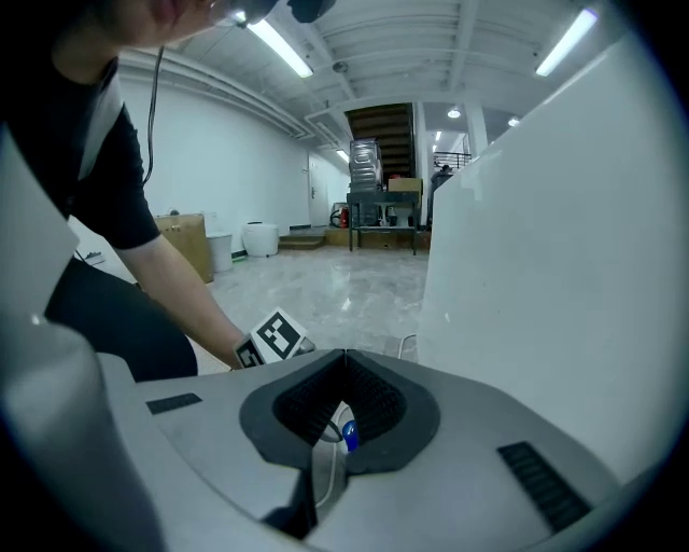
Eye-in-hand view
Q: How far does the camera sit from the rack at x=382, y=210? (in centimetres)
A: 250.8 centimetres
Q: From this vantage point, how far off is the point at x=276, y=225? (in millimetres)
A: 2429 millimetres
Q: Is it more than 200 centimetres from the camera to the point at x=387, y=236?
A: yes
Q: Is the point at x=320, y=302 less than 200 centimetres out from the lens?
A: yes
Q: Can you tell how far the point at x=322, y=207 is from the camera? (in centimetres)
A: 484.1 centimetres
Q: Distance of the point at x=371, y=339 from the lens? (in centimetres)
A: 64.4 centimetres
